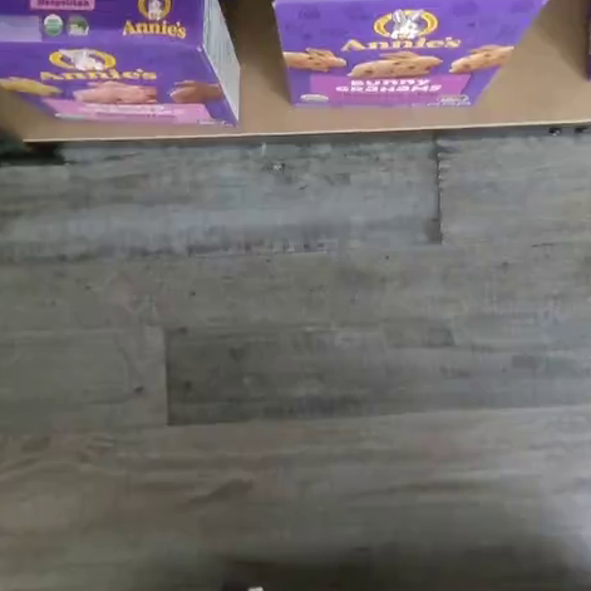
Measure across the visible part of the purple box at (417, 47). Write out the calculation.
Real span ≈ 13.5 cm
Edges: (282, 47), (513, 47)
Span in the image = 513 − 282 = 231 px
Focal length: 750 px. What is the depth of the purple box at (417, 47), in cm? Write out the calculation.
Depth = focal length × real span / span in the image = 750 × 13.5 / 231 = 43.8 cm
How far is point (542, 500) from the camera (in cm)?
63.9
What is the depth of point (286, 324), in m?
0.645
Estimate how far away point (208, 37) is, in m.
0.400
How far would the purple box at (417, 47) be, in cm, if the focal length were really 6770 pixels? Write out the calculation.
Depth = focal length × real span / span in the image = 6770 × 13.5 / 231 = 395.6 cm
